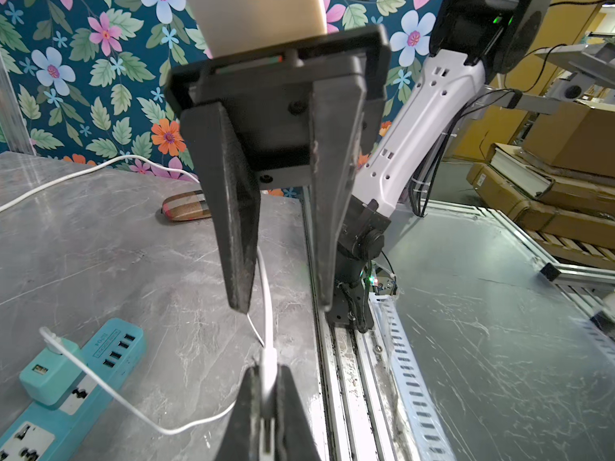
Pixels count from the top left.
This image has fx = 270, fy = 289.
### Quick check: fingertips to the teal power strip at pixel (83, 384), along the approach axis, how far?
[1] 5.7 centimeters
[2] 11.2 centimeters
[2]

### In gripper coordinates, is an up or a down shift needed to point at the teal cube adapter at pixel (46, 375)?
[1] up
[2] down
[2]

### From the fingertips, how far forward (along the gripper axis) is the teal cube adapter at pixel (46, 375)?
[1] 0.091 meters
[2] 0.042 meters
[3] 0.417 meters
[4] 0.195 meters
[1]

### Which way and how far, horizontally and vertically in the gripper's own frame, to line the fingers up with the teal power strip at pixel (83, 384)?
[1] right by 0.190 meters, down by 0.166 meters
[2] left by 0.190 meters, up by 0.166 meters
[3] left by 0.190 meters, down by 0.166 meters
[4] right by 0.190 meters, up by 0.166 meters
[3]

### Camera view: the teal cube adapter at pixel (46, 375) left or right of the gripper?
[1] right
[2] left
[2]

